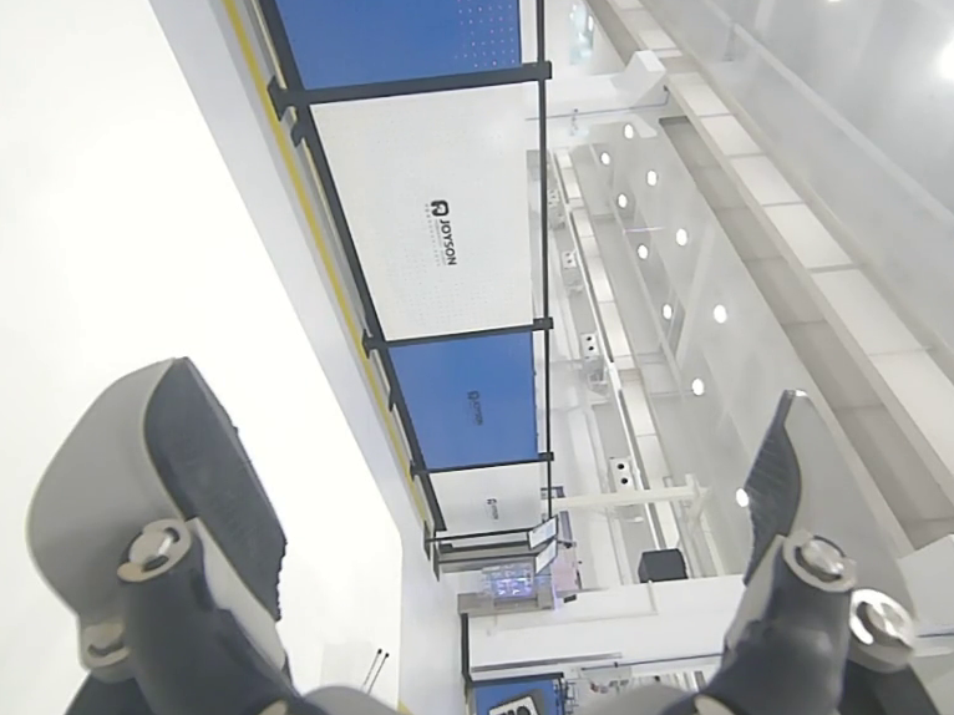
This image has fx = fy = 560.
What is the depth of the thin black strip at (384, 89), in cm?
218.8
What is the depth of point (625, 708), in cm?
6.4
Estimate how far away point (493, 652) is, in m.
3.93
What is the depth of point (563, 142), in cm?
582.3
